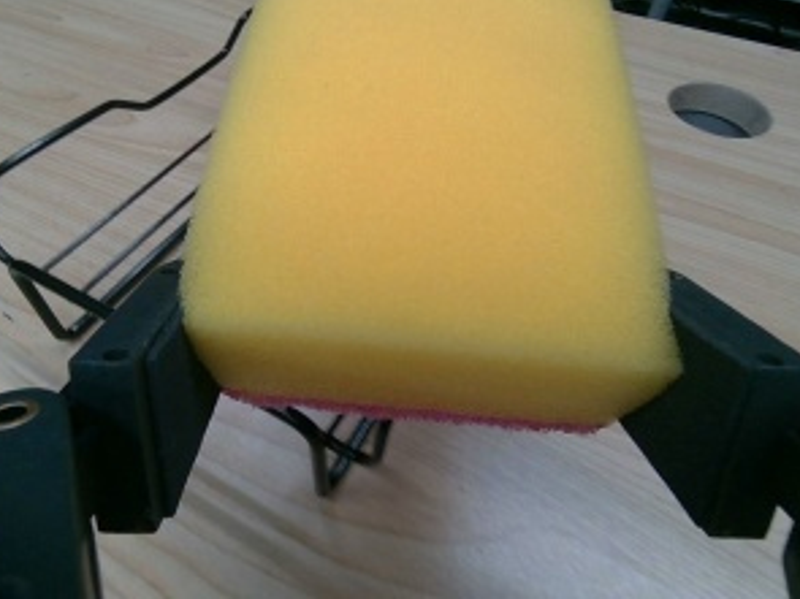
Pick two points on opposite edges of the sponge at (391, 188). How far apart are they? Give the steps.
True size ≈ 6.4 cm
Opposite edges: (202, 188), (649, 188)
Size in the image = 649 - 202 = 447 px
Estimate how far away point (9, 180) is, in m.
0.264
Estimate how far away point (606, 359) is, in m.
0.073
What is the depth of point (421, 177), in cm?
8.3
